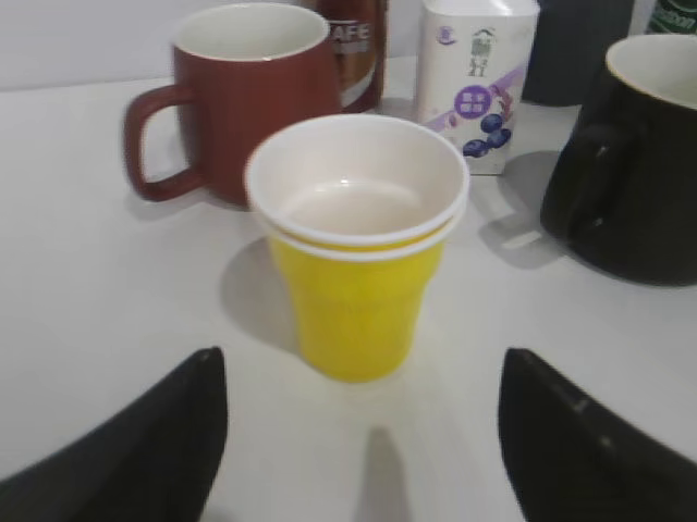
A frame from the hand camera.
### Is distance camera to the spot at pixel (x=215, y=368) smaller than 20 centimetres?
Yep.

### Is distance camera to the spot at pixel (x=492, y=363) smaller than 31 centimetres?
Yep.

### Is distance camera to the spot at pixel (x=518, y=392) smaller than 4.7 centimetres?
Nope.

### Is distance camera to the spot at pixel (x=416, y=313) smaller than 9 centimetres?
Nope.

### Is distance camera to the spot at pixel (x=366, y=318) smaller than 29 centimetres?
Yep.

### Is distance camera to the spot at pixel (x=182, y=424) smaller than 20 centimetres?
Yep.

